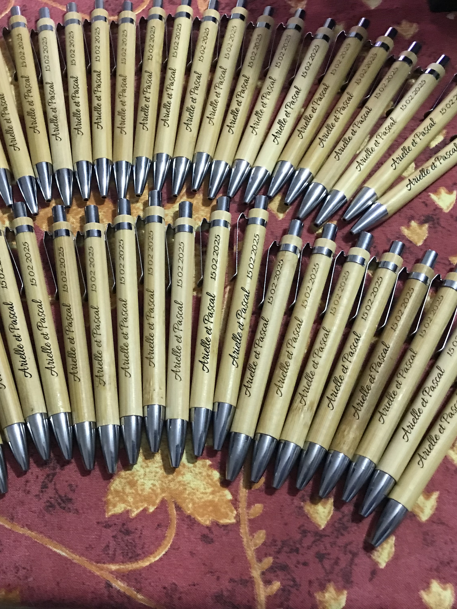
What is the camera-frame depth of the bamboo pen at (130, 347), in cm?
33.0
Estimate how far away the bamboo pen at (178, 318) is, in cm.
32.9
